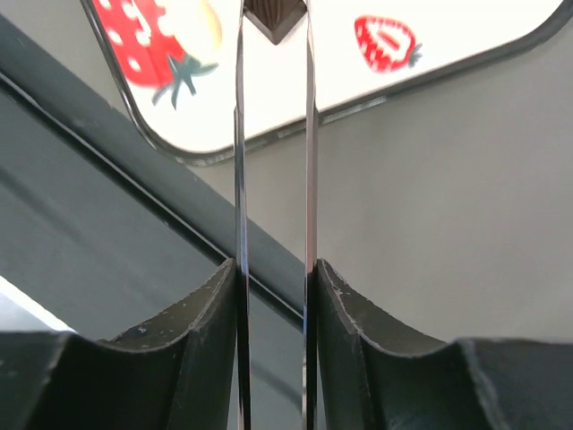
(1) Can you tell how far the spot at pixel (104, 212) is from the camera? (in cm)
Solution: 24.4 cm.
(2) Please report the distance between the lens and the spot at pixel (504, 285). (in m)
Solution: 0.238 m.
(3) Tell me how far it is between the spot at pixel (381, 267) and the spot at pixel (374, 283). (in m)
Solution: 0.013 m.
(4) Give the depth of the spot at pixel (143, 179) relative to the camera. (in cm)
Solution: 25.1 cm.
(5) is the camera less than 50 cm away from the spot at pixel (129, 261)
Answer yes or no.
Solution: Yes.
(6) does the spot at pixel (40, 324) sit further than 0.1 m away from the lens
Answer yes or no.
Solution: Yes.
